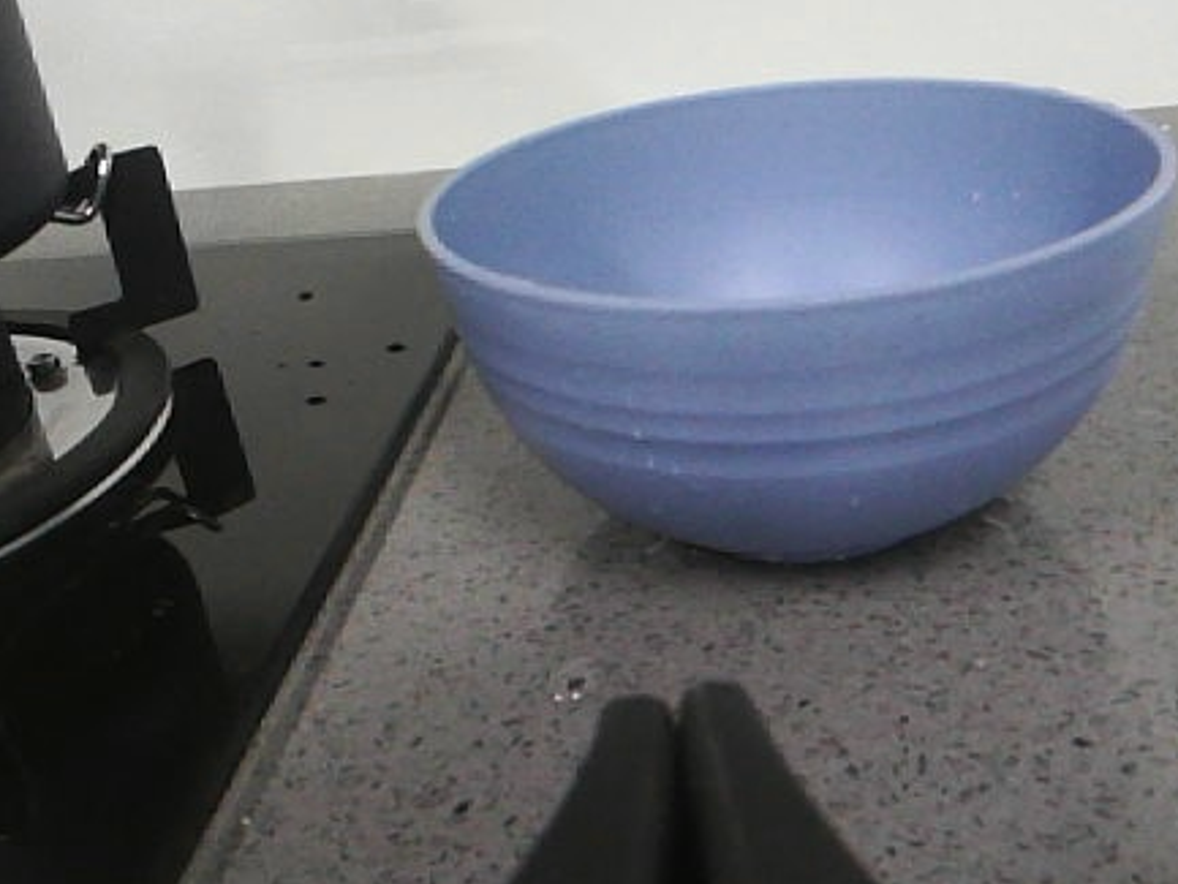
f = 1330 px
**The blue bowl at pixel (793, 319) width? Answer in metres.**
Around 0.121 m, I'd say.

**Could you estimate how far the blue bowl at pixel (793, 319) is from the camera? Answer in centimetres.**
It's 20.3 cm away.

